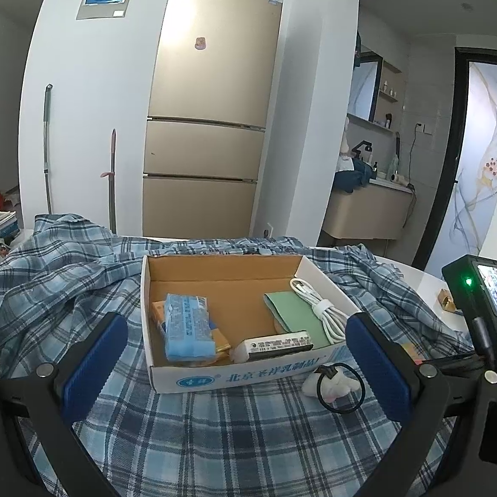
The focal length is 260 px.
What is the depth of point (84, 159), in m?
1.36
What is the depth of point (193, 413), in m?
0.18
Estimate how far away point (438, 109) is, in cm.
142.7
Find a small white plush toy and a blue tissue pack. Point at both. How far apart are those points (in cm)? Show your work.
Small white plush toy: pixel (340, 386), depth ~ 19.4 cm
Blue tissue pack: pixel (189, 341), depth ~ 19.7 cm
Difference in the image plane ~ 14.0 cm
Depth difference = 19.7 - 19.4 = 0.3 cm
Straight-line distance = sqrt(difference in the image plane**2 + depth difference**2) = sqrt(14.0**2 + 0.3**2) = 14.0 cm
